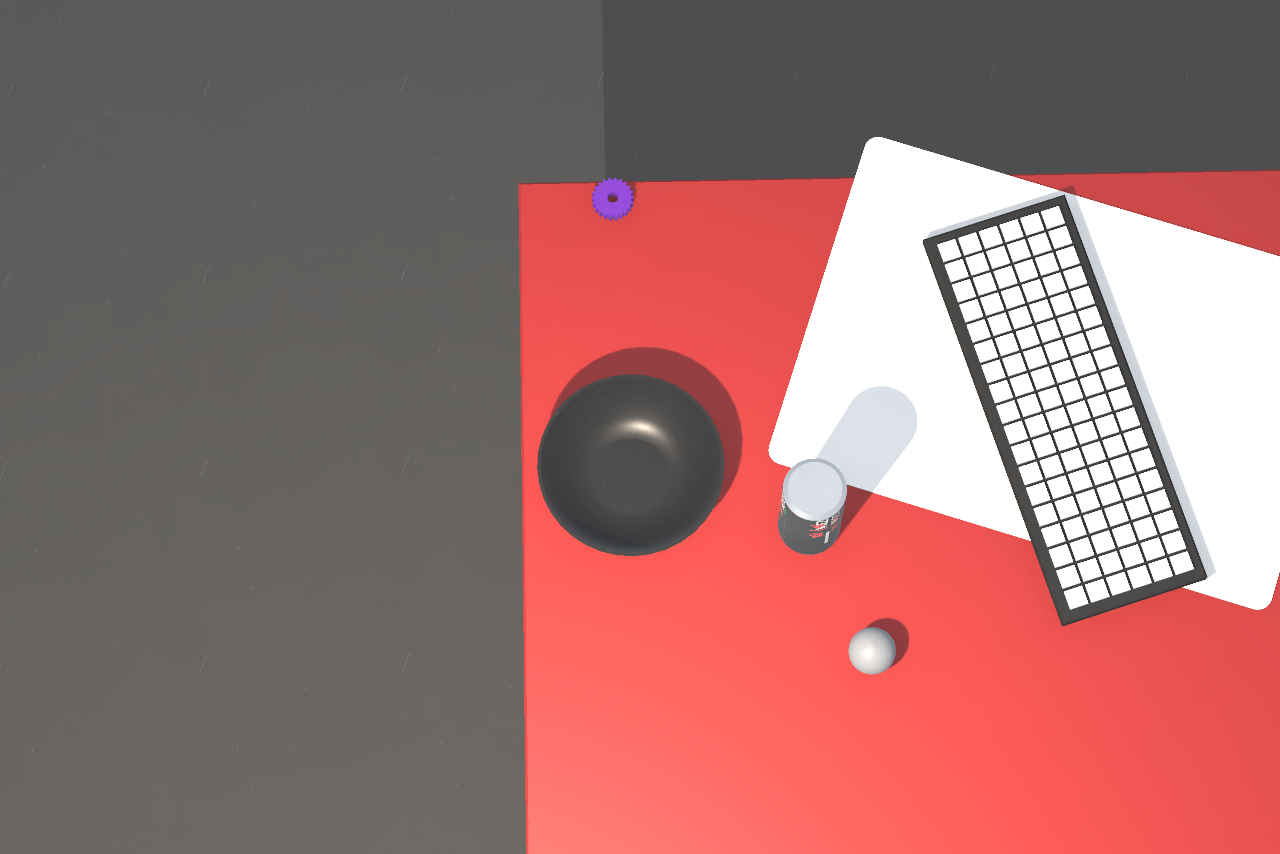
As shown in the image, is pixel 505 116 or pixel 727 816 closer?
pixel 727 816

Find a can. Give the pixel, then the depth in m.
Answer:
(812, 506), 3.476 m

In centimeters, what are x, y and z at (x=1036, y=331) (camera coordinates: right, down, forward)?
(34.1, -8.2, 363.7)

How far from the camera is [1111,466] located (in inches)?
142.02

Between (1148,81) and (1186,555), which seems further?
(1148,81)

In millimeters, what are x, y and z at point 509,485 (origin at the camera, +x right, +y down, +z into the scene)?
(-131, 59, 4239)

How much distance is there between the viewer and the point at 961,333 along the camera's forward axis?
3.637m

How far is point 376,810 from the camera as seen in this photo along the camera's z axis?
4.156 m

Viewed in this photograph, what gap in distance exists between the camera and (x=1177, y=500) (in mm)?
3600

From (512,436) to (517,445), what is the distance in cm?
1.1

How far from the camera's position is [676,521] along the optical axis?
11.790 feet

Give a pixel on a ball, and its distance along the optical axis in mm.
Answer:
[872, 650], 3542 mm

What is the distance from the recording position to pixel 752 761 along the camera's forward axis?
355.9 cm

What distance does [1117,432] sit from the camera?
142.31 inches

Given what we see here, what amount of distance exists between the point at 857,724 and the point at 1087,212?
1.628 feet

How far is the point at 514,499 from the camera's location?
423.5cm

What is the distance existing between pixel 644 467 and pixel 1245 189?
0.581m

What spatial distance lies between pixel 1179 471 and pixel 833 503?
1.102 feet

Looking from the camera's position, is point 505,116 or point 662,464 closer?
point 662,464
